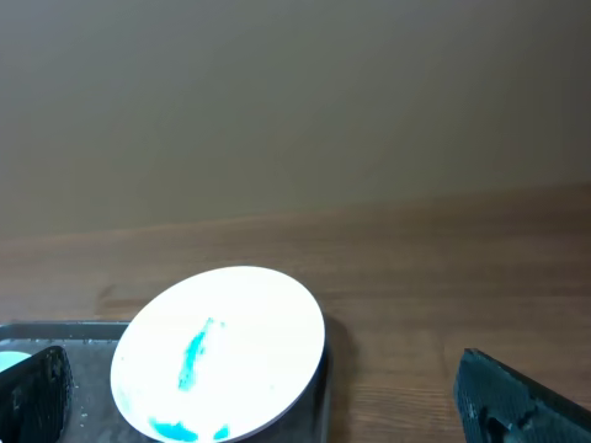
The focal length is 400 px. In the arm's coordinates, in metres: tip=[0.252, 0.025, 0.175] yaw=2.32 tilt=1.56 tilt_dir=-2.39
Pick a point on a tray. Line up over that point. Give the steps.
Tray: at (58, 332)
Going straight down, the gripper lands: below the picture
Offset right in the picture ≈ -0.258 m
Offset up in the picture ≈ 0.269 m
Picture right, in the arm's axes = (cos(yaw), sin(yaw)) = (cos(2.32), sin(2.32)) = (-0.681, 0.732)
Picture up, in the arm's axes = (-sin(yaw), cos(yaw)) = (-0.732, -0.681)
Move = offset right × picture right + offset up × picture up = -0.258 × (-0.681, 0.732) + 0.269 × (-0.732, -0.681) = (-0.021, -0.372) m
Target = tip + move = (0.252, 0.025) + (-0.021, -0.372) = (0.231, -0.347) m
Length of the move = √((-0.021)² + (-0.372)²) = 0.373 m
Already lined up (within 0.02 m)? 0.373 ≥ 0.02, so no
